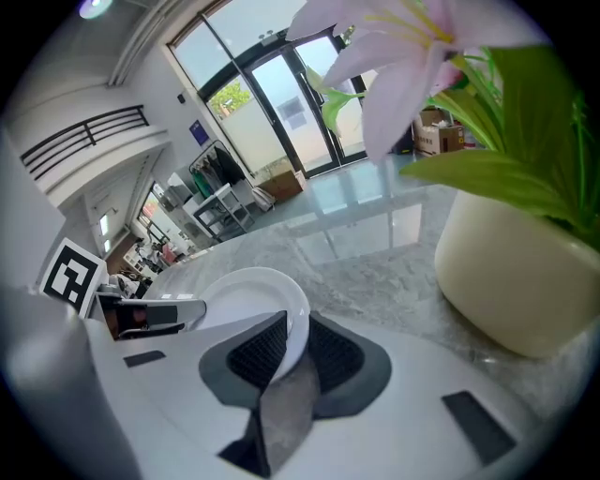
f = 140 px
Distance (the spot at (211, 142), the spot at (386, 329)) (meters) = 3.18
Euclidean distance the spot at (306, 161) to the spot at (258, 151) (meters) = 0.95
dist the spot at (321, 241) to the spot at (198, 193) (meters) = 3.30
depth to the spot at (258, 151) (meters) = 2.41
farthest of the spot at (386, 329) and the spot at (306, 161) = spot at (306, 161)
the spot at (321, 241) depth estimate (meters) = 0.18
